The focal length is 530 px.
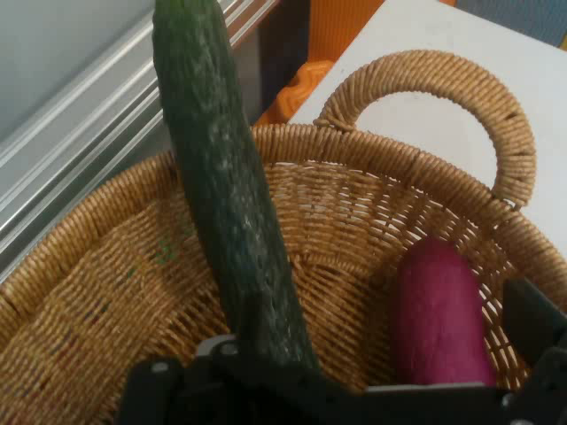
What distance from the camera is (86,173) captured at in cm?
41.4

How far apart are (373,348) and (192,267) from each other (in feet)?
0.36

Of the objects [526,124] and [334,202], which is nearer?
[526,124]

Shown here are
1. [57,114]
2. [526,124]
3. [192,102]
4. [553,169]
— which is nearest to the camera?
[192,102]

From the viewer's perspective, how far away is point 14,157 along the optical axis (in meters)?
0.40

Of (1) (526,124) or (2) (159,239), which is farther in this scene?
(2) (159,239)

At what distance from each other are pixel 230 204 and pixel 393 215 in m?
0.13

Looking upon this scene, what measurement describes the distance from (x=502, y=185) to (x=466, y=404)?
0.17 metres

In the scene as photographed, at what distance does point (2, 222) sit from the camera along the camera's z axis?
1.212ft

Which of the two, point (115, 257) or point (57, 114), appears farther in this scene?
point (57, 114)

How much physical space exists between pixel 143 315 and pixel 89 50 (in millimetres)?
261

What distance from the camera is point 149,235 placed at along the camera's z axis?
288 millimetres

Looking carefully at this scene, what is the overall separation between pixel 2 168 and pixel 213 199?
0.26 meters

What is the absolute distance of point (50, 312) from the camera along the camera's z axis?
0.25 meters

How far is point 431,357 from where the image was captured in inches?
9.95

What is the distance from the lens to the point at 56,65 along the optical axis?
0.43 meters

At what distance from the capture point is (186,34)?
0.20 m

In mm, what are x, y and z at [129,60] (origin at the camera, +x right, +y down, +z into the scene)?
(-129, -127, 452)

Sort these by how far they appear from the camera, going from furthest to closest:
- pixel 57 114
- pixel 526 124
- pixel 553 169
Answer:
pixel 57 114, pixel 553 169, pixel 526 124

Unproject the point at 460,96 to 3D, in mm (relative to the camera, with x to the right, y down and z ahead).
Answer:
(79, -52, 241)

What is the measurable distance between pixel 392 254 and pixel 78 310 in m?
0.17

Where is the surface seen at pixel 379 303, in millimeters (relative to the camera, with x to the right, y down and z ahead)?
(53, 51, 300)

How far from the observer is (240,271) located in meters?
0.20
